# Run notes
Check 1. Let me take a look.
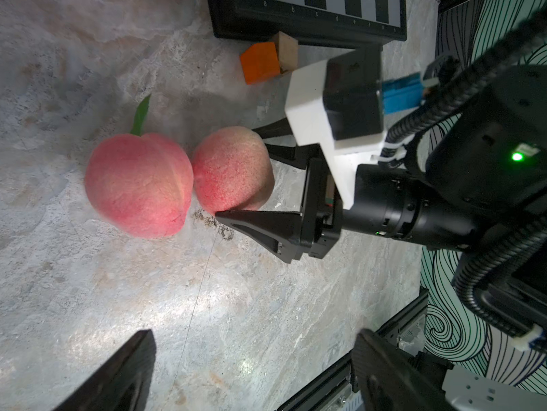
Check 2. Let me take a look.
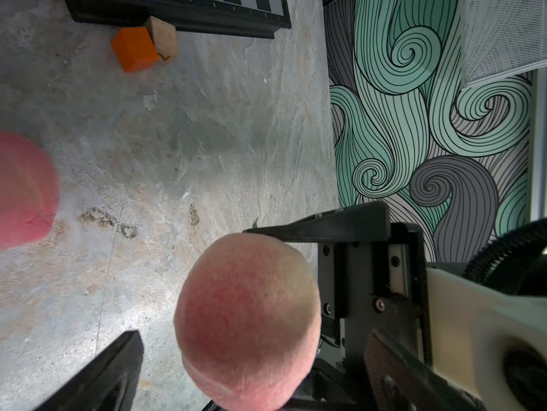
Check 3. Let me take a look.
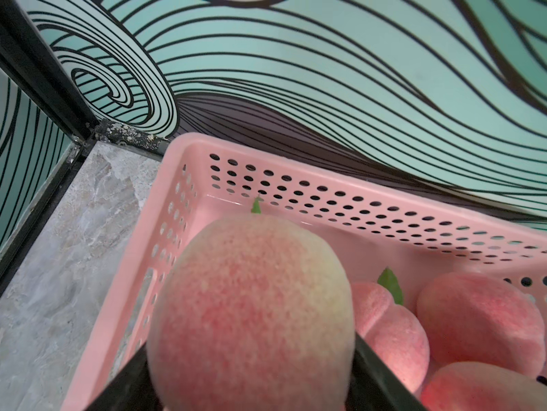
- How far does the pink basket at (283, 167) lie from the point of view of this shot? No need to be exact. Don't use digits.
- seventeen centimetres
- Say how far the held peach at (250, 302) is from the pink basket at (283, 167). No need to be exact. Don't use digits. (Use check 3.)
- thirteen centimetres
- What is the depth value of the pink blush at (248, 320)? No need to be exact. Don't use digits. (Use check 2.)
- nine centimetres
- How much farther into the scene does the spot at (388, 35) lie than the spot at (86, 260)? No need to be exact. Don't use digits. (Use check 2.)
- forty-three centimetres
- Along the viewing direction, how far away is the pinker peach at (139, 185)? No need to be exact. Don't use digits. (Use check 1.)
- fifteen centimetres
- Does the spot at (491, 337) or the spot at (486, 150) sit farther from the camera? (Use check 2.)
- the spot at (486, 150)
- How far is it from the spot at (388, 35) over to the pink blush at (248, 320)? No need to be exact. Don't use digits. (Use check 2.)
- seventy-eight centimetres
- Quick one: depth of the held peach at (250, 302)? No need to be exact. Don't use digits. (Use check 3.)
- six centimetres
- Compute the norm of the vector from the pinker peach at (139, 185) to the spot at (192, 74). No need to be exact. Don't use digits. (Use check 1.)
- thirteen centimetres
